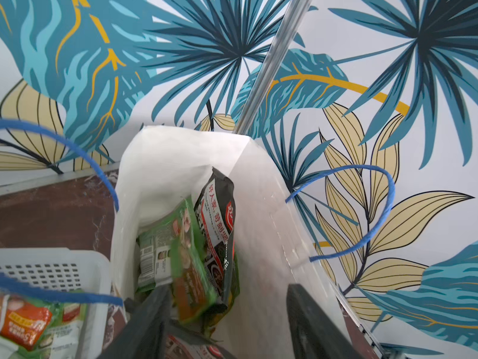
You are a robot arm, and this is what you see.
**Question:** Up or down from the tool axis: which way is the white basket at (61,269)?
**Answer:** Down.

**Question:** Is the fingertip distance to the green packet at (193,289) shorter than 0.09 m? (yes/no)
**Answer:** No.

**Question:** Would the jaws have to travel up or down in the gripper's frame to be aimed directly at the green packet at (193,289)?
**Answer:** Down.

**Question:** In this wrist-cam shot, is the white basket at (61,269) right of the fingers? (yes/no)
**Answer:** No.

